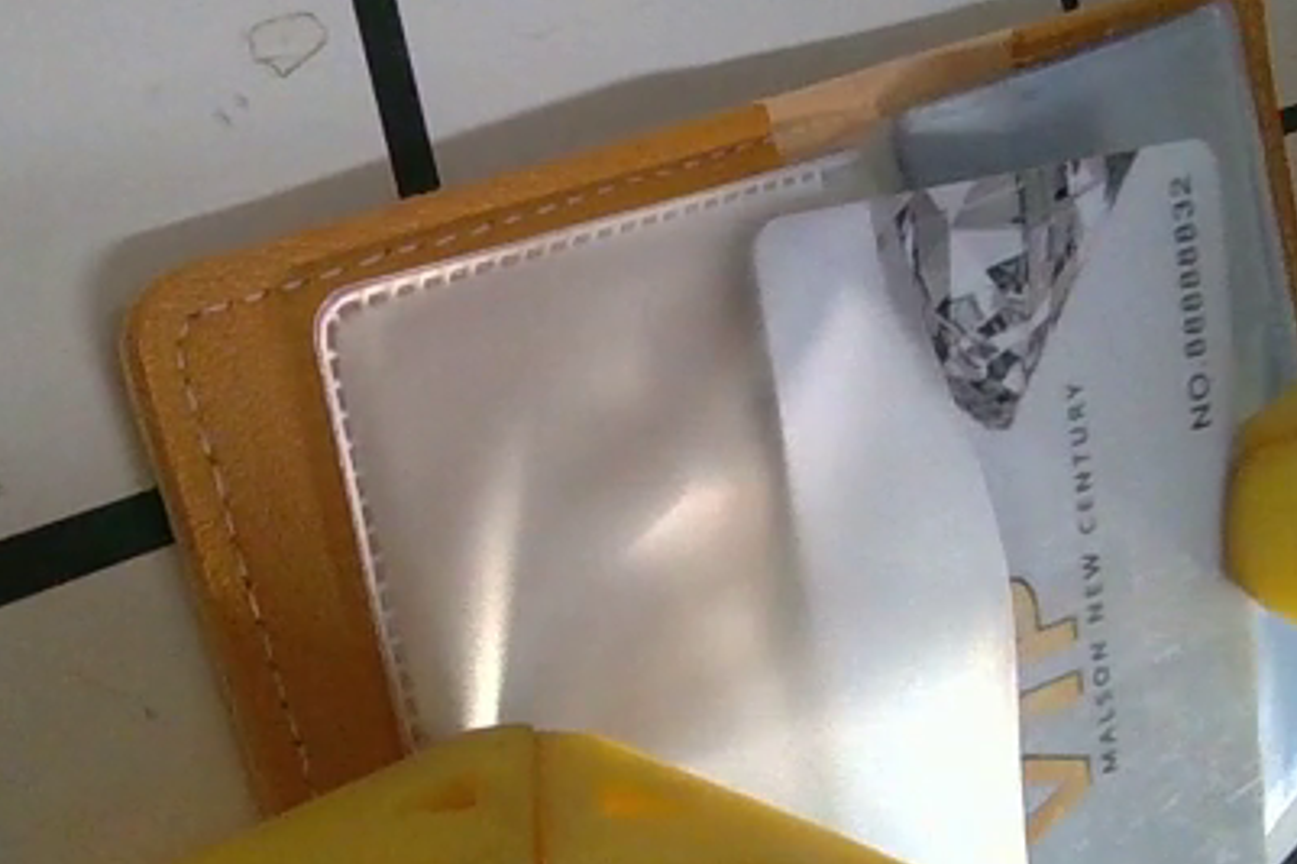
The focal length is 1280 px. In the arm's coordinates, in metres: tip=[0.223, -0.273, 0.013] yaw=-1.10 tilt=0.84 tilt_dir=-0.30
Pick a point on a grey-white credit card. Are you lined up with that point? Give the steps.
Grey-white credit card: at (1059, 286)
Where the gripper would land if it went straight down: (473, 784)
Offset right in the picture ≈ 0.050 m
Offset up in the picture ≈ 0.042 m
Picture right, in the arm's axes = (cos(yaw), sin(yaw)) = (cos(-1.10), sin(-1.10)) = (0.454, -0.891)
Picture up, in the arm's axes = (-sin(yaw), cos(yaw)) = (0.891, 0.454)
Move = offset right × picture right + offset up × picture up = 0.050 × (0.454, -0.891) + 0.042 × (0.891, 0.454) = (0.060, -0.025) m
New position = tip + move = (0.223, -0.273) + (0.060, -0.025) = (0.283, -0.298) m
Distance to move = √(0.060² + (-0.025)²) = 0.065 m
Lined up (within 0.02 m)? 0.065 ≥ 0.02, so no
